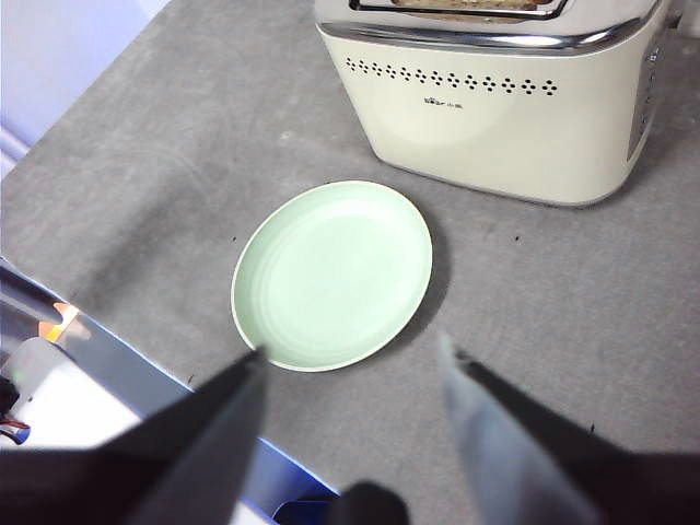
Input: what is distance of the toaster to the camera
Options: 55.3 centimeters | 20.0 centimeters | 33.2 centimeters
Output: 33.2 centimeters
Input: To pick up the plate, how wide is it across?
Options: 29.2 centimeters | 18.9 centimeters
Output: 18.9 centimeters
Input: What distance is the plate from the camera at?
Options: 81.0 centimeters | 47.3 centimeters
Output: 47.3 centimeters
